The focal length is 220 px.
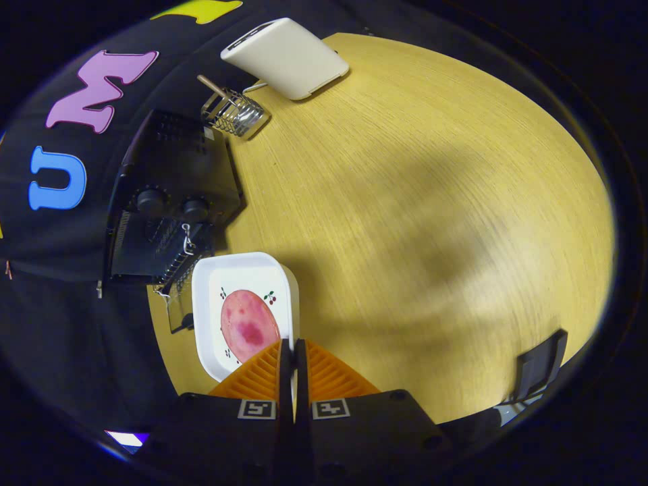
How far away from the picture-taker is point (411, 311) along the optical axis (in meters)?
0.18

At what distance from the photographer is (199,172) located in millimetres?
250

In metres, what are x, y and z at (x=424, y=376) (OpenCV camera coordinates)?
(0.103, 0.145, 0.159)

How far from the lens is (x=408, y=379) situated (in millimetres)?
168

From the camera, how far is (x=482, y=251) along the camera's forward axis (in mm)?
149

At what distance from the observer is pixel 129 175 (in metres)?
0.16

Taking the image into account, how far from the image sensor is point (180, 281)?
0.43 m

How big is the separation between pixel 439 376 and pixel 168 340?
2.421ft

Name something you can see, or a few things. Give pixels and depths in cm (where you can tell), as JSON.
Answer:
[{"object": "white square plate", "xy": [271, 270]}, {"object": "wire rack", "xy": [171, 270]}, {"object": "wooden table", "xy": [433, 202], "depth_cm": 17.7}, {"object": "black toaster oven", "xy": [173, 196], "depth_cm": 21.3}, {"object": "cream flat box", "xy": [287, 57]}, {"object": "wire holder", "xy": [234, 111]}]

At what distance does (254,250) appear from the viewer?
307mm

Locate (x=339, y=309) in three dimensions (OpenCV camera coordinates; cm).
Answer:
(1.7, 8.0, 22.3)

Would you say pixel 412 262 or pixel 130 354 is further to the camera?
pixel 130 354

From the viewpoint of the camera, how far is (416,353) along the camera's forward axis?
170 millimetres

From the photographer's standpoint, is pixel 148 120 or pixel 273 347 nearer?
pixel 273 347

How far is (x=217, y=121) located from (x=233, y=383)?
425 millimetres

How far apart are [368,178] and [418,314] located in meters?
0.16

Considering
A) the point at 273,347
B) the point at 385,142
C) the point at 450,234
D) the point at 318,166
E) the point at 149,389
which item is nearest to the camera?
the point at 273,347

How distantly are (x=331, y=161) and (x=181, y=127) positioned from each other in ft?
0.92
